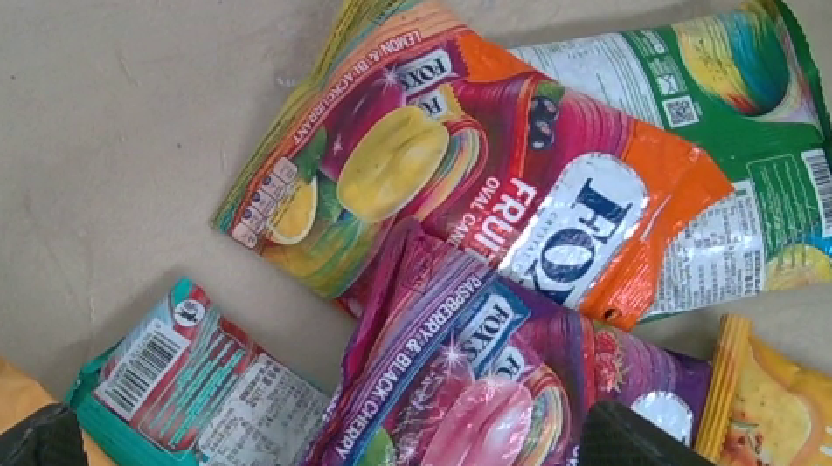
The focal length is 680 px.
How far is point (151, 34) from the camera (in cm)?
32.0
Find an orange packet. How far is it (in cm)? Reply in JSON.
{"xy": [792, 431], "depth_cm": 26.0}
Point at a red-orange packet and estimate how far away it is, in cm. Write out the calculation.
Location: (423, 123)
Edges: (295, 89), (648, 306)
Span in pixels = sqrt((648 - 295)^2 + (306 - 89)^2) = 414 px
Physical span ≈ 16.6 cm
Depth = focal length * physical span / span in pixels = 680 * 16.6 / 414 = 27.3 cm
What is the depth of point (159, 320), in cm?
26.7
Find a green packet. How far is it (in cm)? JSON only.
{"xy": [731, 82], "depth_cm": 28.0}
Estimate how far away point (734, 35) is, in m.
0.289
